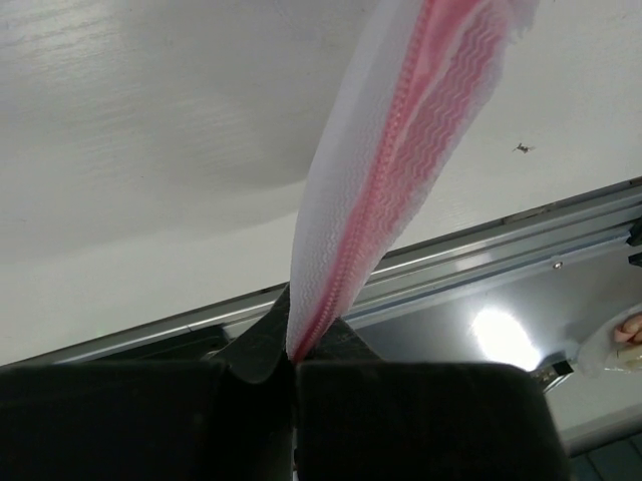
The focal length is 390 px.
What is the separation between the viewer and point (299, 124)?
7.42 inches

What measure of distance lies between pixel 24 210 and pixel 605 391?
1620 mm

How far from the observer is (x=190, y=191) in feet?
0.663

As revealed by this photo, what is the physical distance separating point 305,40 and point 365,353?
132 mm

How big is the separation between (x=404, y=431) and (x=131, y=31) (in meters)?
0.160

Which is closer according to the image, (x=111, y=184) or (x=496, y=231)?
(x=111, y=184)

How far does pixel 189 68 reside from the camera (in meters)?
0.154

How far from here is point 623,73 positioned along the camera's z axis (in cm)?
22.2

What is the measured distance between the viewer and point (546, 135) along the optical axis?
24.5 cm

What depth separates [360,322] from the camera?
37.9 cm

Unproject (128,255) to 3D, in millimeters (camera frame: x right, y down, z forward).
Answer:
(-112, 5, 225)

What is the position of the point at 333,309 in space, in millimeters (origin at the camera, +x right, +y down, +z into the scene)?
(2, 16, 101)

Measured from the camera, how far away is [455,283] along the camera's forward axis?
1.218 ft

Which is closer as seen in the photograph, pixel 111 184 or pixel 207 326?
pixel 111 184

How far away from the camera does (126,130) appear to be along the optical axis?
0.167 metres

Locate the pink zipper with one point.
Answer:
(396, 191)

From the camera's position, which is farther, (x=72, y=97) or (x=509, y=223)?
(x=509, y=223)

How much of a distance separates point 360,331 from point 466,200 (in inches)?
6.97
